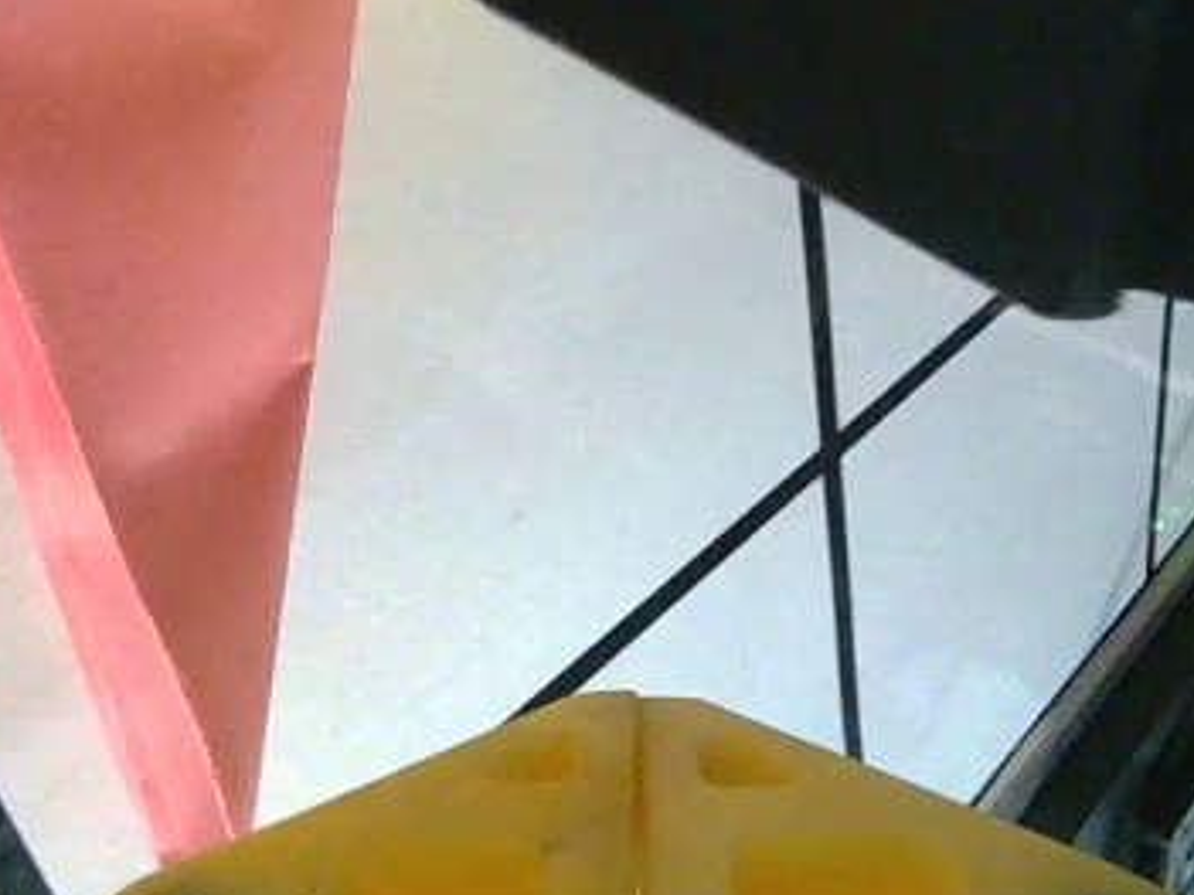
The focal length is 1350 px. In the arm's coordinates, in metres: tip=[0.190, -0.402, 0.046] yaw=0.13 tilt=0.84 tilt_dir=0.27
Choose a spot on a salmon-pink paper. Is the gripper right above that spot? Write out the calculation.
Salmon-pink paper: at (107, 22)
Going straight down, the gripper lands at: (336, 577)
Gap right in the image ≈ -0.015 m
Gap up in the image ≈ 0.050 m
Image right, in the arm's axes = (cos(yaw), sin(yaw)) = (cos(0.13), sin(0.13)) = (0.992, 0.130)
Image up, in the arm's axes = (-sin(yaw), cos(yaw)) = (-0.130, 0.992)
Move = gap right * image right + gap up * image up = -0.015 * (0.992, 0.130) + 0.050 * (-0.130, 0.992) = (-0.021, 0.048) m
Goal = tip + move = (0.190, -0.402) + (-0.021, 0.048) = (0.169, -0.354) m
Length of the move = sqrt((-0.021)^2 + 0.048^2) = 0.052 m
Lined up (within 0.02 m)? 0.052 >= 0.02, so no
